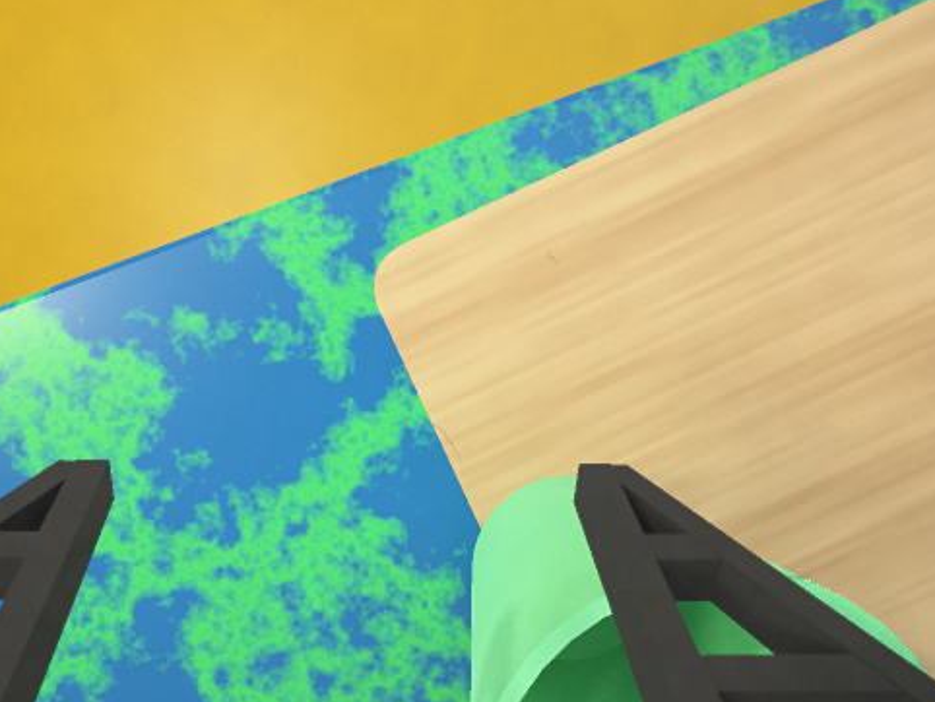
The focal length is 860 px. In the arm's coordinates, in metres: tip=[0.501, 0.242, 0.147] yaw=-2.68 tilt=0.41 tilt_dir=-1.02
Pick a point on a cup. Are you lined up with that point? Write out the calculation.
Cup: at (594, 673)
Spot straight below the gripper: (371, 350)
Offset right in the picture ≈ 0.062 m
Offset up in the picture ≈ -0.086 m
Picture right, in the arm's axes = (cos(yaw), sin(yaw)) = (cos(-2.68), sin(-2.68)) = (-0.895, -0.445)
Picture up, in the arm's axes = (-sin(yaw), cos(yaw)) = (0.445, -0.895)
Move = offset right × picture right + offset up × picture up = 0.062 × (-0.895, -0.445) + (-0.086) × (0.445, -0.895) = (-0.094, 0.049) m
New position = tip + move = (0.501, 0.242) + (-0.094, 0.049) = (0.407, 0.291) m
Distance to move = √((-0.094)² + 0.049²) = 0.106 m
Lined up (within 0.02 m)? 0.106 ≥ 0.02, so no
